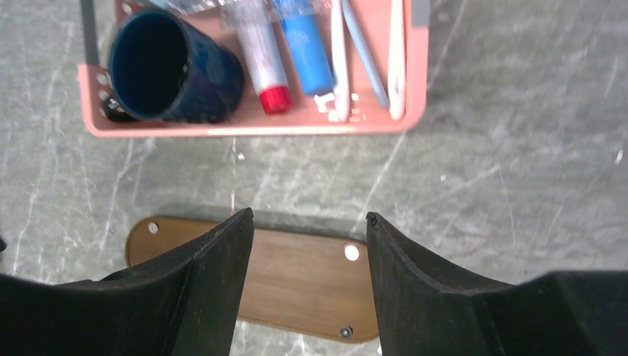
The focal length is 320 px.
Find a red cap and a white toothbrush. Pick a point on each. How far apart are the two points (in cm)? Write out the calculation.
Red cap: pixel (275, 96), depth ≈ 29.1 cm
White toothbrush: pixel (395, 81), depth ≈ 27.8 cm
Gap in the image plane ≈ 10.6 cm
Depth gap = 29.1 − 27.8 = 1.3 cm
Total distance = √(gap in the image plane² + depth gap²) = √(10.6² + 1.3²) = 10.7 cm
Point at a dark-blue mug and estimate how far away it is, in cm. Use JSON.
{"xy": [175, 73], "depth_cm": 32.7}
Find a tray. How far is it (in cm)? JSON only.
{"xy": [315, 109], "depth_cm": 30.6}
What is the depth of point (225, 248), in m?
0.108
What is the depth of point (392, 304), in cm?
9.2
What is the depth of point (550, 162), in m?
0.260
